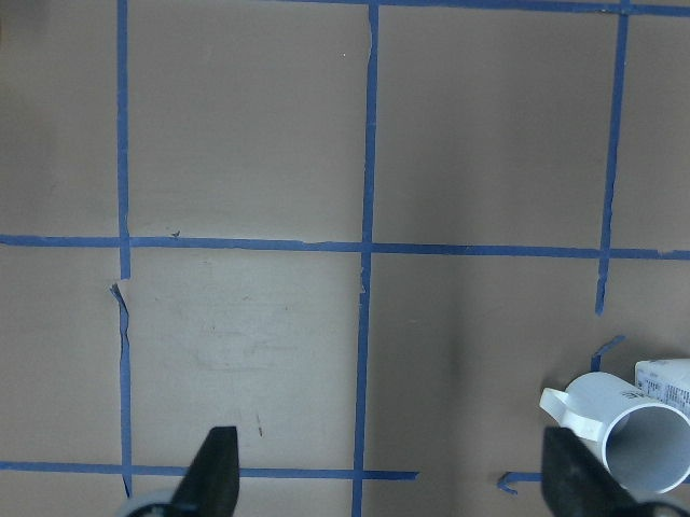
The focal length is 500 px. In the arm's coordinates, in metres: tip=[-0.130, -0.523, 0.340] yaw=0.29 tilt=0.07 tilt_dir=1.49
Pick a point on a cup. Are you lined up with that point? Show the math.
Cup: at (638, 435)
Spot straight below the gripper: (354, 301)
Error right in the image: about 0.275 m
Error up in the image: about -0.136 m
Image right, in the arm's axes = (cos(yaw), sin(yaw)) = (cos(0.29), sin(0.29)) = (0.958, 0.286)
Image up, in the arm's axes = (-sin(yaw), cos(yaw)) = (-0.286, 0.958)
Move = error right * image right + error up * image up = 0.275 * (0.958, 0.286) + (-0.136) * (-0.286, 0.958) = (0.302, -0.052) m
New position = tip + move = (-0.130, -0.523) + (0.302, -0.052) = (0.172, -0.575) m
Distance to move = sqrt(0.302^2 + (-0.052)^2) = 0.306 m
Lined up (within 0.02 m)? 0.306 >= 0.02, so no
